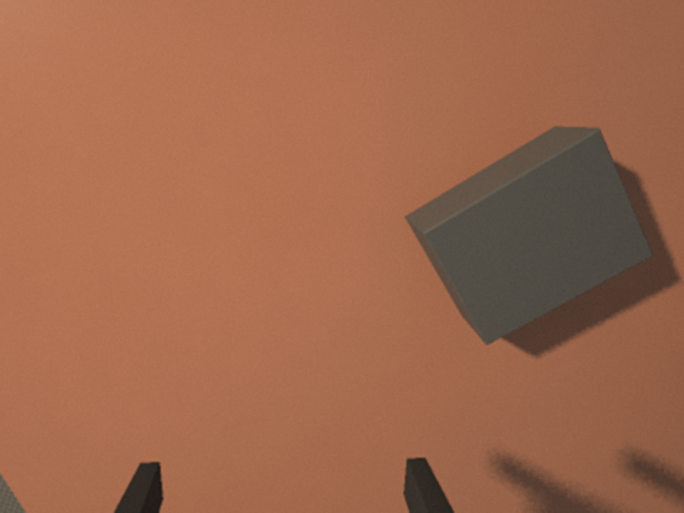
How far away does the box at [532, 231] sit from the point where this was shot, in cm? Roughly is fine. Just the number. 20
Estimate the real-world distance between the box at [532, 231] and point [298, 369]. In cm, please. Roughly is fine. Just the number. 13
Along the viewing direction, how far away is point [268, 309], in cm? Roughly is fine. Just the number. 24
please estimate depth for point [617, 4]
In cm, please. Roughly is fine. Just the number. 21
For the log: distance between point [657, 54] and point [617, 4], in cm? Roughly is fine. Just the number. 3
